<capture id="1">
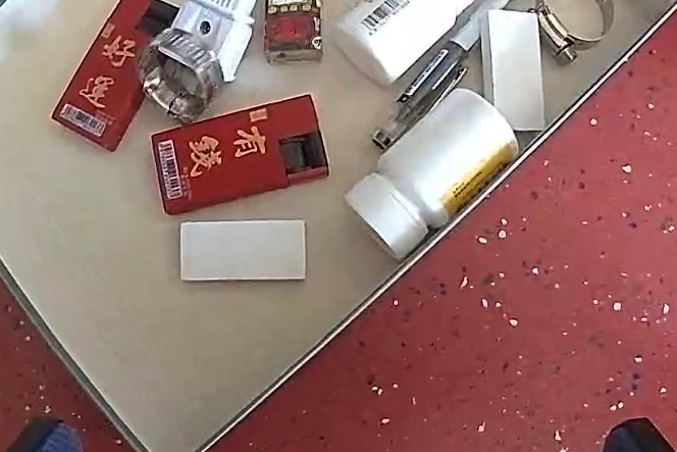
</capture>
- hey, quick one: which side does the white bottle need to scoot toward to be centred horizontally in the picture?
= left
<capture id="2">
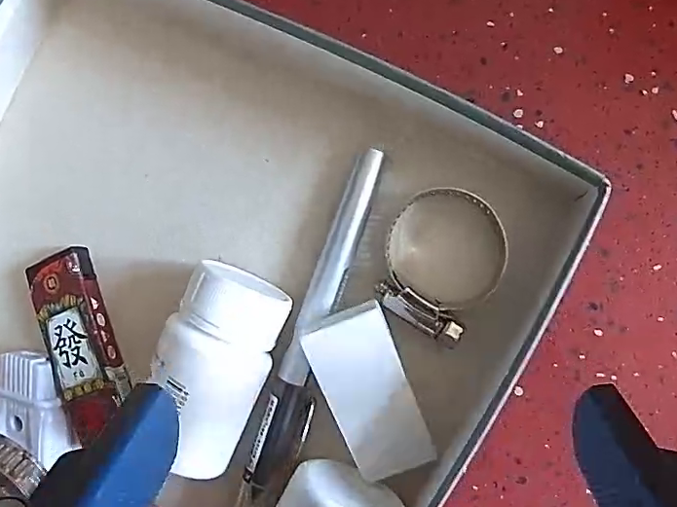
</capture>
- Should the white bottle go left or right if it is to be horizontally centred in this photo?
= right
